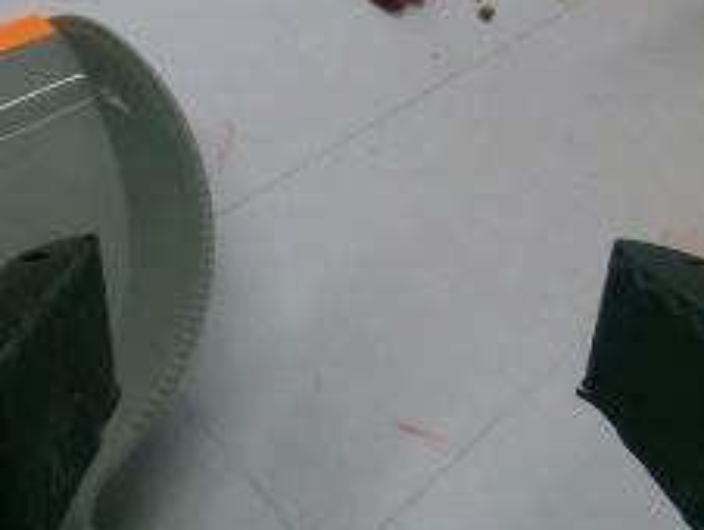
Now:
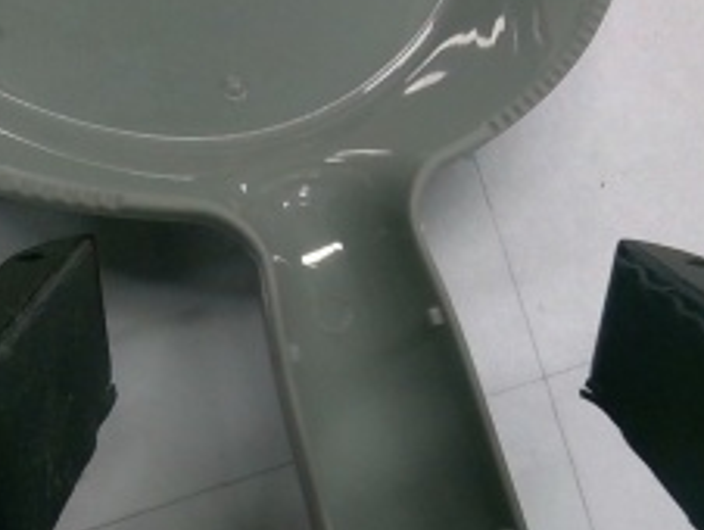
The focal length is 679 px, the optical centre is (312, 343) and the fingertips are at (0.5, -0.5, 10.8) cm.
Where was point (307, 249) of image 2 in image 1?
out of view
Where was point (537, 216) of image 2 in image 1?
[270, 438]
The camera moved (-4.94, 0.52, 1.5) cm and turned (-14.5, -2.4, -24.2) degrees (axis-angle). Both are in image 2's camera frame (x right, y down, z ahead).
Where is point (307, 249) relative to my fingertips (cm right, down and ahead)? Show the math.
Same point in image 1: out of view, so can't triangulate
Estimated depth ~ 10.4 cm
Right of the camera = (x - centre x) * depth / focal length = (307 - 312) * 10.4 / 679 = -0.1 cm
Down from the camera = (y - centre y) * depth / focal length = (249 - 343) * 10.4 / 679 = -1.4 cm
Offset = (right, down, depth) - fingertips = (-0.1, -1.4, 10.4) - (0.5, -0.5, 10.8) = (-0.6, -0.9, -0.4) cm
Would the fingertips close on that exact spot? maybe
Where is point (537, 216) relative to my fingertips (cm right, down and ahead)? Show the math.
Same point in image 1: (270, 438)
Lens distortion: small
Corrected for the turn = (270, 438) rotated by (14.5, 2.4, 24.2) degrees = (299, 251)
Disparity in x = 299 - 537 = -238 px
Pixels from centre = 299 - 312 = -13 px
Depth = (focal length * move right - pixels from centre * move ahead) / disparity = (679 * (-4.94) - (-13) * 1.5) / (-238) = (-3354.26 - (-19.5)) / (-238) = -3334.76 / (-238) = 14.0 cm
Right of the camera = (x - centre x) * depth / focal length = (537 - 312) * 14.0 / 679 = 4.6 cm
Down from the camera = (y - centre y) * depth / focal length = (216 - 343) * 14.0 / 679 = -2.6 cm
Offset = (right, down, depth) - fingertips = (4.6, -2.6, 14.0) - (0.5, -0.5, 10.8) = (4.1, -2.1, 3.2) cm
Would the fingertips close on that exact spot? no
